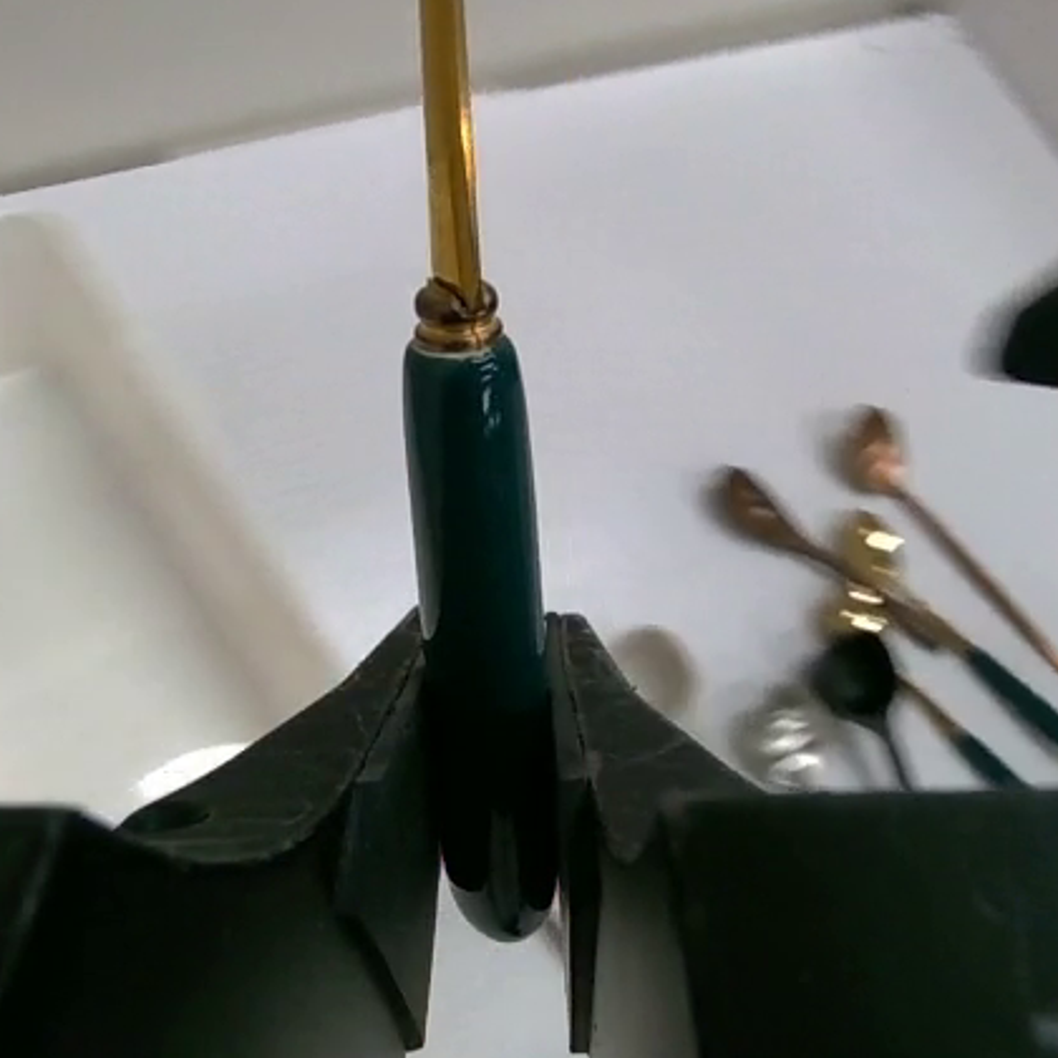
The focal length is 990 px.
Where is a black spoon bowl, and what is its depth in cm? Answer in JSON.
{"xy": [855, 678], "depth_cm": 49.7}
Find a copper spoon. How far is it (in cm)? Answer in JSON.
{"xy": [875, 457], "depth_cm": 57.3}
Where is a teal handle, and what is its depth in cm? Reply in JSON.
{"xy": [484, 686], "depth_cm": 10.9}
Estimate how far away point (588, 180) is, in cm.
60.3
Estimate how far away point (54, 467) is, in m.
0.421
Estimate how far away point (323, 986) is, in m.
0.057
